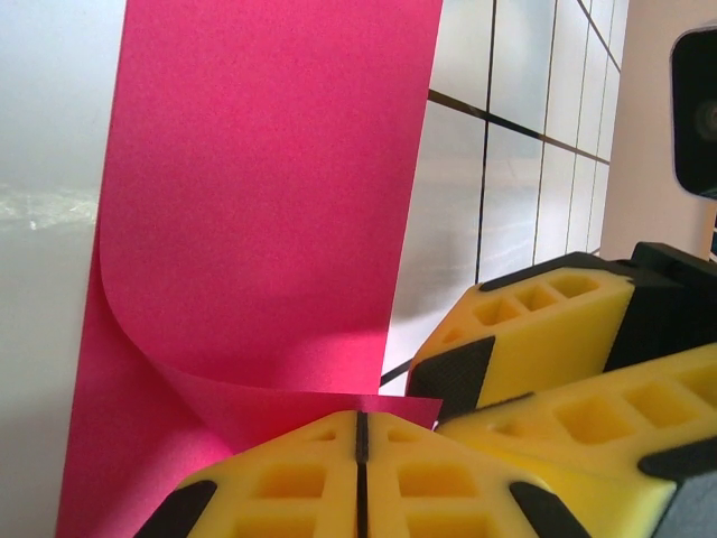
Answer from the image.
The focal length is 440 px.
Guess how far the paper at (269, 202) is from the lens. I need it in cm. Round it. Just the number.
10
Identify whether the end effector should move up or down in the wrist image to point at the paper at (269, 202).
up
left/right distance from the fingertips to the paper at (269, 202)
I need it in cm. Round it. Just the number. Use signs: + is right.
-2
